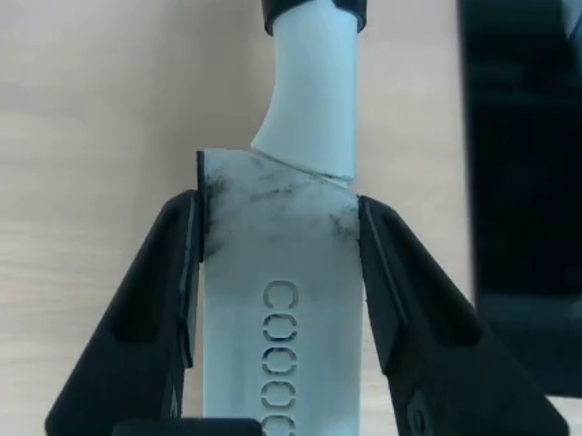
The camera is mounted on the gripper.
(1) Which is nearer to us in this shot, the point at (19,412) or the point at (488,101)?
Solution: the point at (19,412)
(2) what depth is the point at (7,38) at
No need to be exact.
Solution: ~0.32 metres
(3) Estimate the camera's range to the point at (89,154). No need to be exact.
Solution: ~0.30 metres
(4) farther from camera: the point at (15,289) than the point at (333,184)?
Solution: yes
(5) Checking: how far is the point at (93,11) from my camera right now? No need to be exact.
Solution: ~0.34 metres
